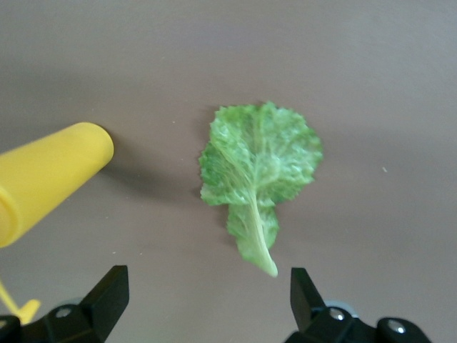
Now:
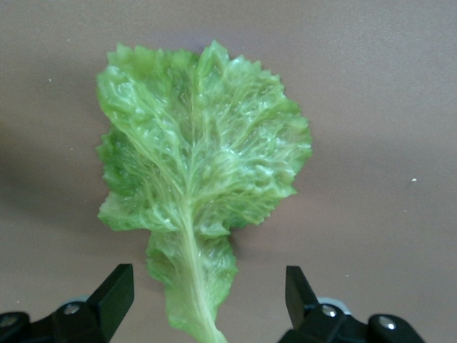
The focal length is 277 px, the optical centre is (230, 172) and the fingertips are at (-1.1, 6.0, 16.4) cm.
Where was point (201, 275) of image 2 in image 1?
[261, 229]
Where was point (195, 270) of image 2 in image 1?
[259, 226]
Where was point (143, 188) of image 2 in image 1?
[223, 180]
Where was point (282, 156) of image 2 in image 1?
[306, 160]
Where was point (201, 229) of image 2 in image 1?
[260, 202]
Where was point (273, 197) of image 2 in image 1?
[301, 183]
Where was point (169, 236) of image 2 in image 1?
[242, 207]
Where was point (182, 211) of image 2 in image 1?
[250, 193]
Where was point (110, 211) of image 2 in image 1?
[206, 194]
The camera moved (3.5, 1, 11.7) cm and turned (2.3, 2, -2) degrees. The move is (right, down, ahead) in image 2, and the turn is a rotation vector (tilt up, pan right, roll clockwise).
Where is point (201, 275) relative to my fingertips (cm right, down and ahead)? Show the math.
In image 1: (261, 229)
Lens distortion: small
Corrected for the turn = (261, 229) rotated by (-2.3, -2, 2) degrees = (249, 241)
Disparity in x = 249 - 201 = 48 px
Pixels from centre = 249 - 230 = 19 px
Depth = (focal length * move right - pixels from centre * move ahead) / disparity = (277 * 3.5 - 19 * 11.7) / 48 = (969.5 - 222.3) / 48 = 747.2 / 48 = 15.6 cm
Right of the camera = (x - centre x) * depth / focal length = (201 - 230) * 15.6 / 277 = -1.6 cm
Down from the camera = (y - centre y) * depth / focal length = (275 - 172) * 15.6 / 277 = 5.8 cm
Offset = (right, down, depth) - fingertips = (-1.6, 5.8, 15.6) - (-1.1, 6.0, 16.4) = (-0.5, -0.2, -0.8) cm
Between the fingers? yes
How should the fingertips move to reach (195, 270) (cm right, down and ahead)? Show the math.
In image 1: (259, 226)
Lens distortion: small
Corrected for the turn = (259, 226) rotated by (-2.3, -2, 2) degrees = (247, 238)
Disparity in x = 247 - 195 = 52 px
Pixels from centre = 247 - 230 = 17 px
Depth = (focal length * move right - pixels from centre * move ahead) / disparity = (277 * 3.5 - 17 * 11.7) / 52 = (969.5 - 198.9) / 52 = 770.6 / 52 = 14.8 cm
Right of the camera = (x - centre x) * depth / focal length = (195 - 230) * 14.8 / 277 = -1.9 cm
Down from the camera = (y - centre y) * depth / focal length = (270 - 172) * 14.8 / 277 = 5.2 cm
Offset = (right, down, depth) - fingertips = (-1.9, 5.2, 14.8) - (-1.1, 6.0, 16.4) = (-0.8, -0.8, -1.6) cm
Between the fingers? yes
